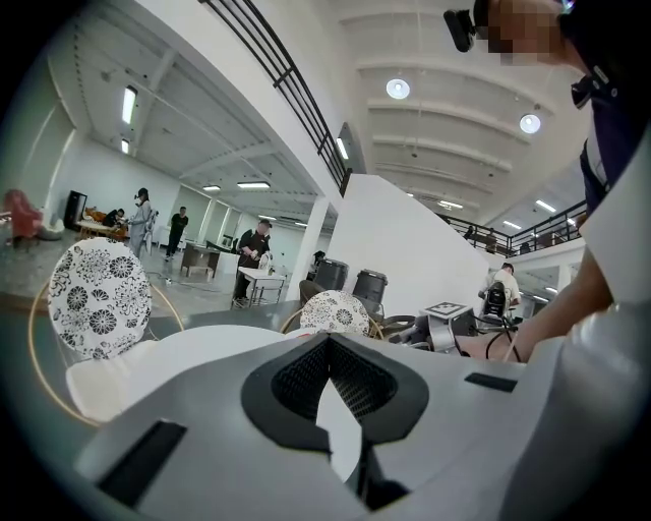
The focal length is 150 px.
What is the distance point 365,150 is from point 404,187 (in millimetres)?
2606

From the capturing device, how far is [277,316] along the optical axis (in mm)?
2033

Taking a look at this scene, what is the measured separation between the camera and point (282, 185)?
11.358 feet

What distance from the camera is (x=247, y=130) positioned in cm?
172.9

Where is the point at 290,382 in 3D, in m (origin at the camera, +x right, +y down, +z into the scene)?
(-0.019, 0.062, 0.065)

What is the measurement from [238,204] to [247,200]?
1.140ft

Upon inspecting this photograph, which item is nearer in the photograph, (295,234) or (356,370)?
(356,370)

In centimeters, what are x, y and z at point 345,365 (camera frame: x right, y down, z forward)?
(1.1, 6.6, 8.5)

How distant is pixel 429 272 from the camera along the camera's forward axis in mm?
2831

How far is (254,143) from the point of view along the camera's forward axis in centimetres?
203.5

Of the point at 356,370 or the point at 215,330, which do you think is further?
the point at 215,330

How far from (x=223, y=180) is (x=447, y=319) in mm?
5084

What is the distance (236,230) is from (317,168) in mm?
4025

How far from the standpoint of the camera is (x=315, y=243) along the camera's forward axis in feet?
10.501

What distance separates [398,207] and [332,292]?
10.186 ft

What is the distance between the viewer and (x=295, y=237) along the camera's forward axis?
586.5cm

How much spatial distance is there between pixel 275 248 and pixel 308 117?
489.2 centimetres

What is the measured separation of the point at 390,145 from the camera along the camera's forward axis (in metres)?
4.302

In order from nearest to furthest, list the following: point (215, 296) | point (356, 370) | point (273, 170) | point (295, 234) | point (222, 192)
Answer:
point (356, 370), point (215, 296), point (273, 170), point (222, 192), point (295, 234)

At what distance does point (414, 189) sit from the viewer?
18.609ft

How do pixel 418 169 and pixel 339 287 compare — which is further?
pixel 418 169

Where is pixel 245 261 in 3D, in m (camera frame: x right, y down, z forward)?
(-1.355, 0.018, 2.357)

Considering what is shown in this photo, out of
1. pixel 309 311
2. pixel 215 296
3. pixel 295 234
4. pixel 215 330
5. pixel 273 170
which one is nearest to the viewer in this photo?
pixel 215 330
